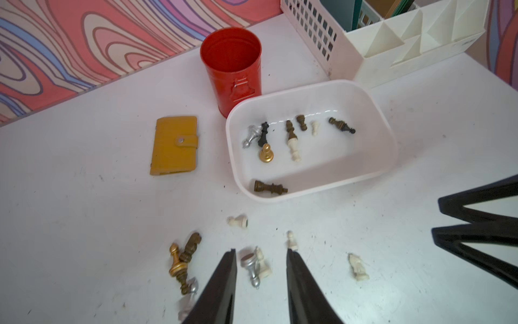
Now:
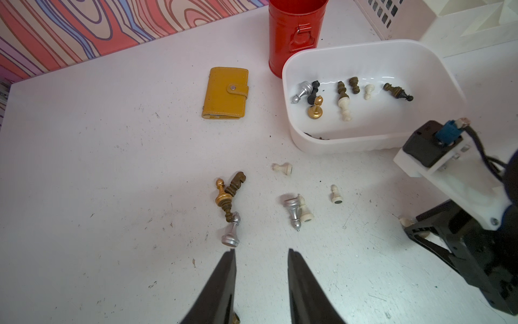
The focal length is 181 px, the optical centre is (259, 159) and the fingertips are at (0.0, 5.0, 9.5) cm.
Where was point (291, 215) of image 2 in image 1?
[249, 273]
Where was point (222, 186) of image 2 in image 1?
[177, 254]
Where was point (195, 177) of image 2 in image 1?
[148, 245]
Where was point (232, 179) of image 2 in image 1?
[187, 242]
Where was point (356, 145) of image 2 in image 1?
[304, 194]
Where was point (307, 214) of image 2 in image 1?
[264, 271]
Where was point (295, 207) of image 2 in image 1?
[252, 266]
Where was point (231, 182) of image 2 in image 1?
[186, 247]
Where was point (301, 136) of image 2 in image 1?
[250, 197]
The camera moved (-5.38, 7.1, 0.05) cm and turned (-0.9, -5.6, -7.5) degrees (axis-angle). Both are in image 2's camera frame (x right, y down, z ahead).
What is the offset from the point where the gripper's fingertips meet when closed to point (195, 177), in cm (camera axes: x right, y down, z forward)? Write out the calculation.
In image 1: (148, 245)
Lens distortion: small, but non-square pixels can throw off triangulation
Depth ≈ 30.0 cm
Right of the camera = (x − centre x) × depth ÷ focal length = (195 − 259) × 30.0 ÷ 181 = -10.6 cm
Down from the camera = (y − centre y) × depth ÷ focal length = (177 − 159) × 30.0 ÷ 181 = 3.0 cm
Offset = (right, down, depth) − fingertips = (-10.6, 3.0, 30.0) − (0.0, 5.0, 9.5) = (-10.6, -2.0, 20.5) cm
Is that point where the fingertips would close? no
